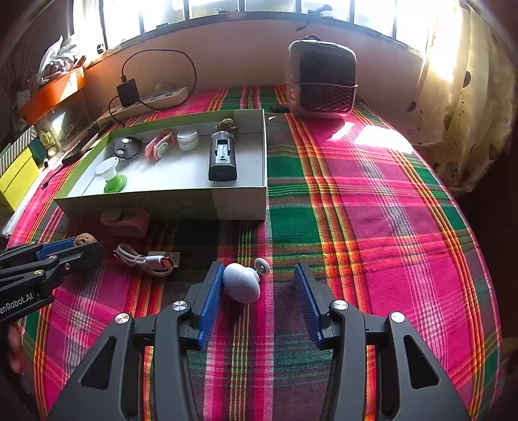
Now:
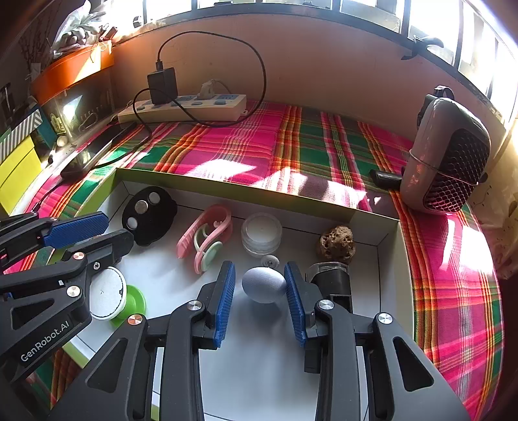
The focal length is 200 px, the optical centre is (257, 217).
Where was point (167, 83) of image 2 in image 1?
[130, 90]
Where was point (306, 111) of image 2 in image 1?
[232, 88]
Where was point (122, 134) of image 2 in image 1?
[102, 131]
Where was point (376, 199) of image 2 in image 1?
[271, 117]
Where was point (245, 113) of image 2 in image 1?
[186, 98]
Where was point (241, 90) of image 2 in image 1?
[182, 85]
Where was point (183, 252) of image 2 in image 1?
[149, 153]
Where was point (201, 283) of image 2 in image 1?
[158, 164]
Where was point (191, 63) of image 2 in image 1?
[146, 73]
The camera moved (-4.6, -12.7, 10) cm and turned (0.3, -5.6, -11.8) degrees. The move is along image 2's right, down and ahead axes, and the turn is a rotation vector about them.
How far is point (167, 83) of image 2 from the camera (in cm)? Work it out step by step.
Same point in image 1: (130, 90)
Lens distortion: too large to triangulate
Depth ≈ 26.5 cm
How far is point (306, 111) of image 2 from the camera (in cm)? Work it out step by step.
Same point in image 1: (232, 88)
Lens distortion: too large to triangulate
Depth ≈ 33.2 cm
